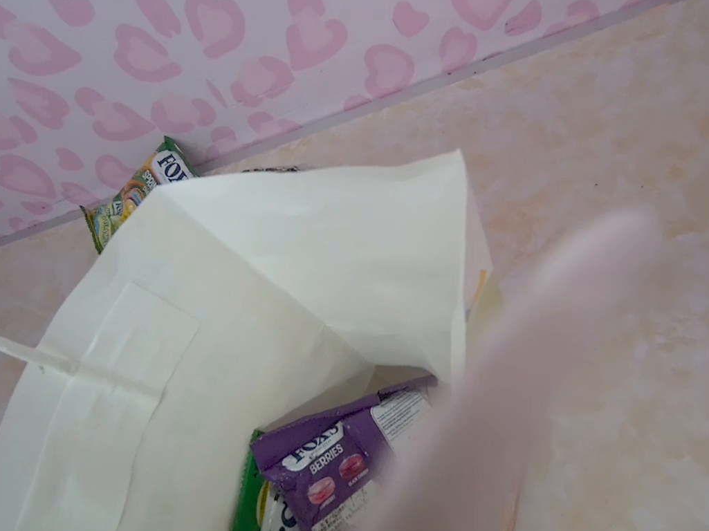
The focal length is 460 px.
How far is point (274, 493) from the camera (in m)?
0.27
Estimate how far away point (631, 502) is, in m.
0.31
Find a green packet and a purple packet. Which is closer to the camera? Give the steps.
Green packet: pixel (167, 166), depth ≈ 54.6 cm
Purple packet: pixel (324, 455), depth ≈ 27.0 cm
Comparison: 27.0 < 54.6
Closer to the camera: purple packet
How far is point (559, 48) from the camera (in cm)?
45.8
